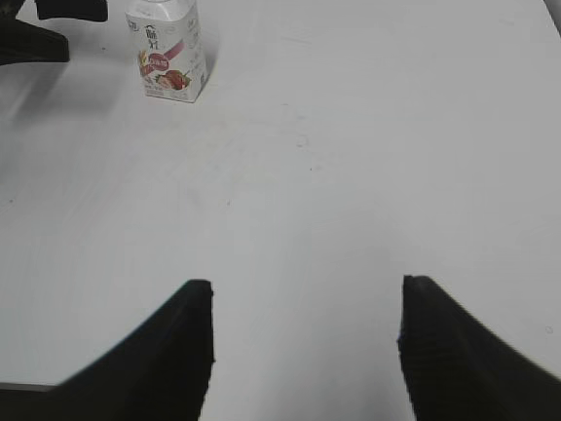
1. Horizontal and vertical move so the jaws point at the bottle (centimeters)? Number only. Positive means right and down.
-12.1, -5.0
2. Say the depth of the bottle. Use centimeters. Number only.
42.1
